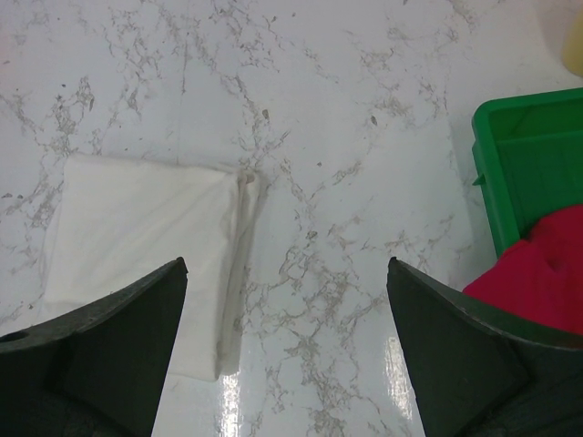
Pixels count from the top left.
1. How far in the gripper's pointing direction does the white cloth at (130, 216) lie beyond the fingertips (cm)?
Close to 17.7 centimetres.
2. How far should the hand move laterally to line up with the white cloth (cm)?
17.2 centimetres left or so.
